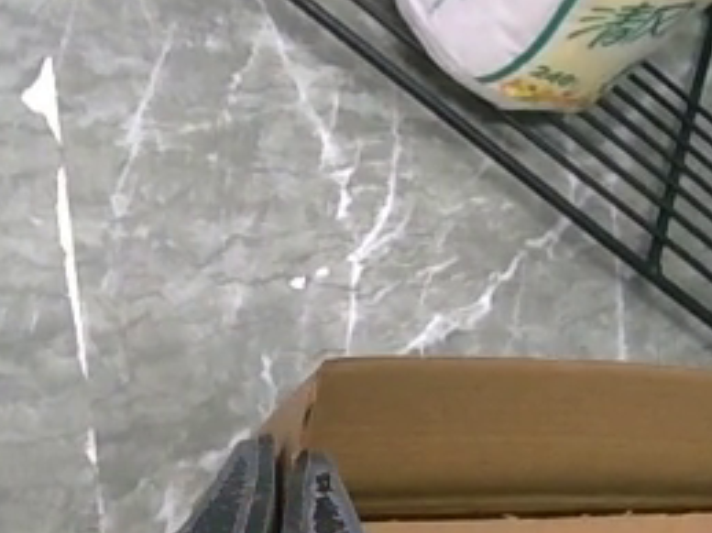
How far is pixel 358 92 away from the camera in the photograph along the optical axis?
375 mm

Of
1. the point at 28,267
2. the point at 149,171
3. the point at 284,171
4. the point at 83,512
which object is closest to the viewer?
the point at 83,512

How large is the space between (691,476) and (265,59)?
0.20 meters

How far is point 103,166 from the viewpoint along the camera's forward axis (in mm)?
309

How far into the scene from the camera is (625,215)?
1.359 ft

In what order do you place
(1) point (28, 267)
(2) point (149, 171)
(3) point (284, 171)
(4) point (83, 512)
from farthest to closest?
(3) point (284, 171)
(2) point (149, 171)
(1) point (28, 267)
(4) point (83, 512)

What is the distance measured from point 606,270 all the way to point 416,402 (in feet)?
0.79

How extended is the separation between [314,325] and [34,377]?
0.09m

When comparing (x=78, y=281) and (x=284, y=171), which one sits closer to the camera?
(x=78, y=281)

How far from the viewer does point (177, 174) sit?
0.32 metres

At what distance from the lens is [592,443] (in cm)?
20.1

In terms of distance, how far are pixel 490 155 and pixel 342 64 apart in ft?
0.20

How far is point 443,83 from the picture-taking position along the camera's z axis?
398 millimetres

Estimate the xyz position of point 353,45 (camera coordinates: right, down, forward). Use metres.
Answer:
(-0.001, -0.074, 0.366)

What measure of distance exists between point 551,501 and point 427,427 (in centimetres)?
5.3

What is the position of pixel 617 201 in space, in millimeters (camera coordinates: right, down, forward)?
(95, -23, 397)

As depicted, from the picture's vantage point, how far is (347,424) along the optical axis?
16.9 centimetres

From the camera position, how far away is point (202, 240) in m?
0.31

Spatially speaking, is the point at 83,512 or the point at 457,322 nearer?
the point at 83,512

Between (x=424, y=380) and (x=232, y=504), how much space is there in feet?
0.18

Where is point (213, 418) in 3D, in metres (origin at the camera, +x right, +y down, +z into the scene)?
(-0.039, 0.041, 0.288)

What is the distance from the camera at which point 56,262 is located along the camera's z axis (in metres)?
0.29
